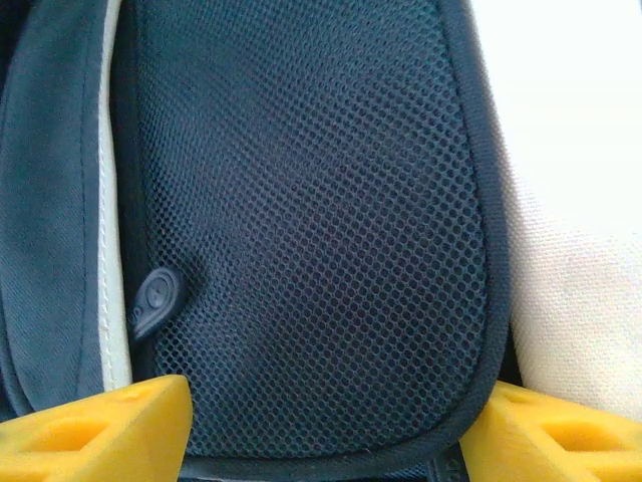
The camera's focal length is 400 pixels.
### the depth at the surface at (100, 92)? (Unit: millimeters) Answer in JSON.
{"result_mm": 131}

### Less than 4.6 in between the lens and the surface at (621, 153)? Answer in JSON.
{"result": true}

